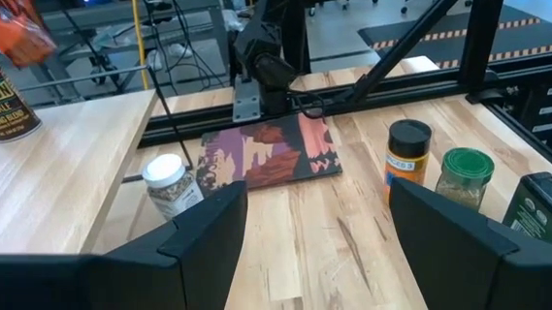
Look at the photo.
(1) What about the green jar at (468, 169), within 200 millimeters of the jaw tips? Write 1 for yes and 0 for no.
Solution: 0
